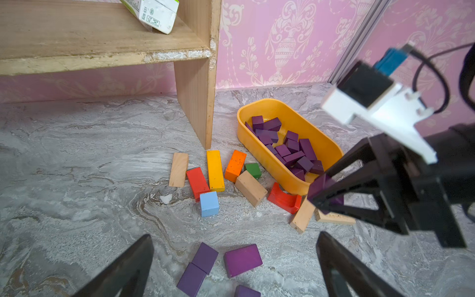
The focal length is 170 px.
If the robot picked up the purple brick located at (243,259) and carried it over to the yellow storage bin located at (271,108), would it move up or down in the image? Return JSON. -> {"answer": "up"}
Okay, so there's the purple brick located at (243,259). Is the yellow storage bin located at (271,108) farther from the camera than that, or closer? Return JSON. -> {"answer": "farther"}
is the yellow storage bin located at (271,108) farther from the camera than the light-blue block located at (208,198) or closer? one word please
Return JSON. -> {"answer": "farther"}
Is your hand currently to the left of the light-blue block located at (208,198)? Return JSON. -> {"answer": false}
Is the purple brick located at (243,259) right or left of the gripper's fingertips from this viewpoint? Return JSON. -> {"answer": "right"}
